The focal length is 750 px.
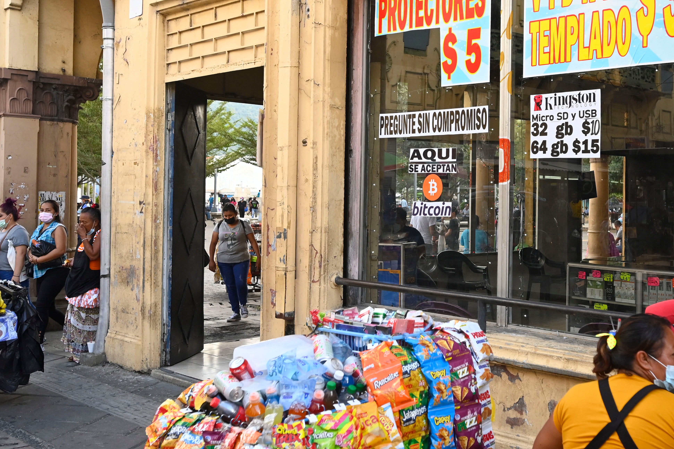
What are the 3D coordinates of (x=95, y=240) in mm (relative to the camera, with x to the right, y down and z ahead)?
(-2836, 187, 8943)

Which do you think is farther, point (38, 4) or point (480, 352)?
point (38, 4)

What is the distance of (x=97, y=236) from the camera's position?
8.97 meters

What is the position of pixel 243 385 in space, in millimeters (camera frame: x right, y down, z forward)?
(-411, 714, 3312)

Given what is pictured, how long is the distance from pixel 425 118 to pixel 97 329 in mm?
4925

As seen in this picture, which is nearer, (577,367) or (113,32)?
(577,367)

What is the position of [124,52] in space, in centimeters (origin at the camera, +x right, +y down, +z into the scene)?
(-244, -198, 876)

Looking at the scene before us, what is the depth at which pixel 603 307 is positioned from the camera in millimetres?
5103

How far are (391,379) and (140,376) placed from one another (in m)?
5.53

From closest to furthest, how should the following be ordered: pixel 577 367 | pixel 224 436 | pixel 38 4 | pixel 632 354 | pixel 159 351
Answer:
pixel 632 354 < pixel 224 436 < pixel 577 367 < pixel 159 351 < pixel 38 4

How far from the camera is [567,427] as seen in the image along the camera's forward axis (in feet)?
8.64

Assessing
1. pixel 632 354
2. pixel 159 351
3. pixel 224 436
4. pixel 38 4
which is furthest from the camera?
pixel 38 4

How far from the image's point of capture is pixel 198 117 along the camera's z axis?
29.1ft

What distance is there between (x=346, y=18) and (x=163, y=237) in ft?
10.8

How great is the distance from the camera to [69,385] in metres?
7.79

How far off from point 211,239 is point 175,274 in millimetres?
3560

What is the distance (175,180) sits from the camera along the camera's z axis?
847 centimetres

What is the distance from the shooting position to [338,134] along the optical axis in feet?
21.5

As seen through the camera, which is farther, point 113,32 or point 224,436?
point 113,32

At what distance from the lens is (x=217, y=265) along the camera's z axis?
11.7m

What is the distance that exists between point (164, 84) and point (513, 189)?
14.6 feet

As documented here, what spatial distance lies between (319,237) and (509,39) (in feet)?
7.40

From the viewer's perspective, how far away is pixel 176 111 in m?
8.44
